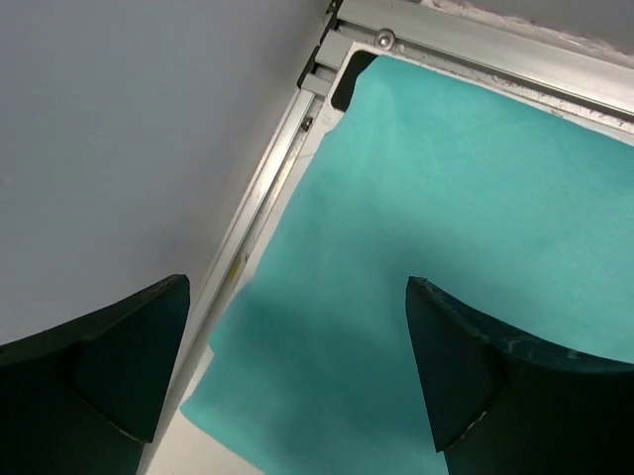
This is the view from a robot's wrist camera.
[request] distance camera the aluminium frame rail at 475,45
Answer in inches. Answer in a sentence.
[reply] The aluminium frame rail at 475,45 sits 7.5 in from the camera.
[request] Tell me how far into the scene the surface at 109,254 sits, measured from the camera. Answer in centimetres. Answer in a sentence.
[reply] The surface at 109,254 lies at roughly 20.1 cm from the camera.
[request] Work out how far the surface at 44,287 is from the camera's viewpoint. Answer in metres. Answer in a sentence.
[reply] The camera is separated from the surface at 44,287 by 0.176 m.
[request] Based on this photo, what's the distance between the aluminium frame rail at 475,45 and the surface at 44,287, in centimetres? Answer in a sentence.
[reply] The straight-line distance between the aluminium frame rail at 475,45 and the surface at 44,287 is 23.6 cm.
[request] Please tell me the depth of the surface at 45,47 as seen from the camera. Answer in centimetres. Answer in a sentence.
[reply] The range from the camera to the surface at 45,47 is 13.1 cm.
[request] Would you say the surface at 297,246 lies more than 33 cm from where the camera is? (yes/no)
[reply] no
